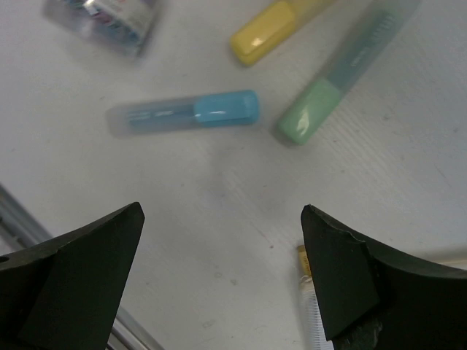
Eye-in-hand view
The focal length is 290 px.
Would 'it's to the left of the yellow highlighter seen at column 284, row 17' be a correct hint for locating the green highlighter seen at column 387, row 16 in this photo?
no
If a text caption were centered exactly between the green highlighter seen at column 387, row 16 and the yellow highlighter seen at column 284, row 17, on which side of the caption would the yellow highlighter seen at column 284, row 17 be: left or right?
left
